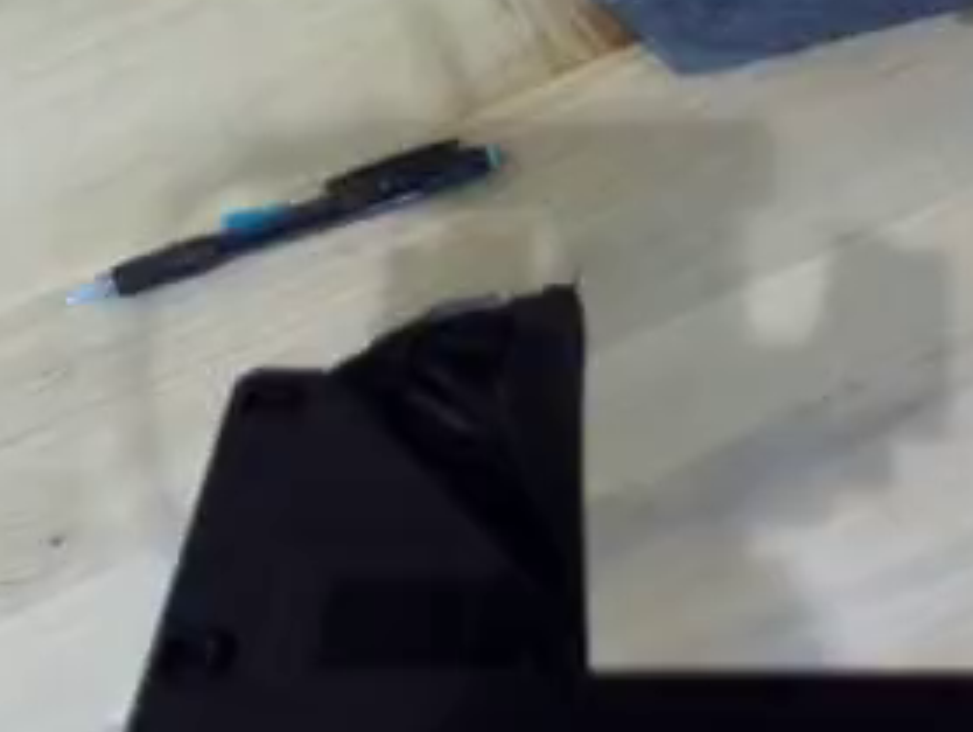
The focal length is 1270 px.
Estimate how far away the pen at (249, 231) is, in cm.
41.8
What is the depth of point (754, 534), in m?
0.437
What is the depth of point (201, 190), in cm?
42.3
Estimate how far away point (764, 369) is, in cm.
43.8
